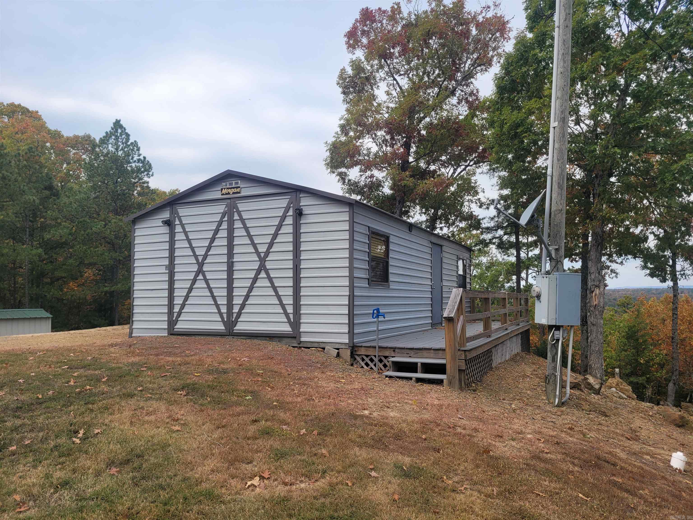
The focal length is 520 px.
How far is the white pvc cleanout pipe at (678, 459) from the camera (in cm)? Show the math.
Edge pixels: (680, 451), (675, 468)
Real size ≈ 15.2 cm
Apparent size = √((680 - 675)² + (468 - 451)²) = 18 px
Distance = focal length × real size / apparent size = 520 × 15.2 / 18 = 439.1 cm
